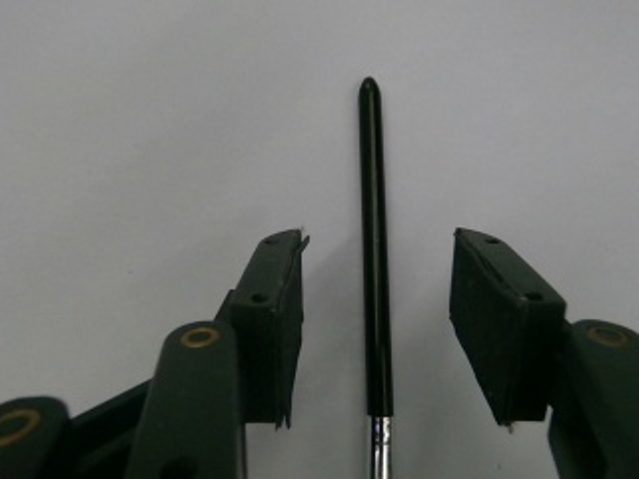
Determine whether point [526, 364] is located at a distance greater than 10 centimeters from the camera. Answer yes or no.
no
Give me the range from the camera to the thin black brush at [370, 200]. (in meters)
The depth is 0.132 meters.
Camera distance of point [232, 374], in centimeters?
6.2 centimeters.
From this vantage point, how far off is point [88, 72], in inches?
I'd estimate 5.9 inches.
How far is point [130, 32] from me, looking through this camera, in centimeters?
Roughly 15.1 centimeters from the viewpoint.
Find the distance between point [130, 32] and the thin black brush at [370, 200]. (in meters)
About 0.102 meters apart.
